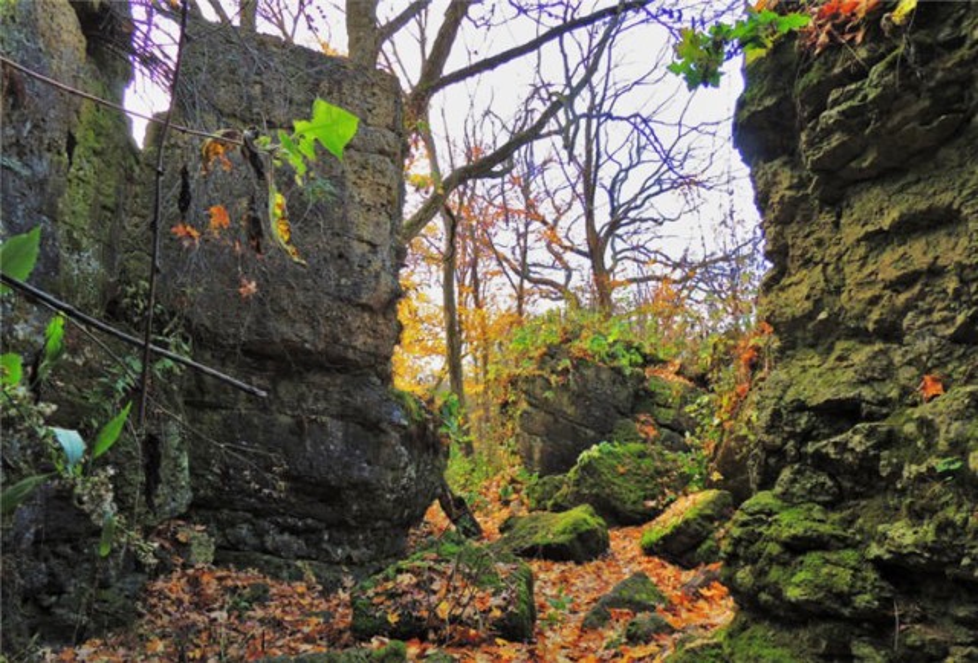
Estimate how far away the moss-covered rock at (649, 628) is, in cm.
454.3
